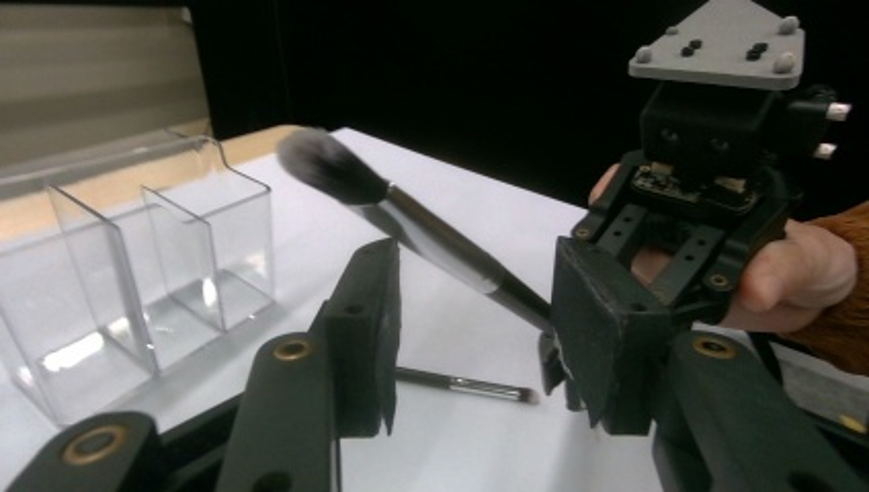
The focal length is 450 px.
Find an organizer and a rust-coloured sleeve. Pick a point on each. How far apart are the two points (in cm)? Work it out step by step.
Organizer: at (136, 267), depth ≈ 20.2 cm
Rust-coloured sleeve: at (835, 337), depth ≈ 23.9 cm
Offset in the image plane ≈ 35.6 cm
Depth offset = 23.9 − 20.2 = 3.7 cm
Total distance = √(offset in the image plane² + depth offset²) = √(35.6² + 3.7²) = 35.8 cm
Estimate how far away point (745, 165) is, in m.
0.17
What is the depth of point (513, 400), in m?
0.26
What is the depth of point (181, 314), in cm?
23.5
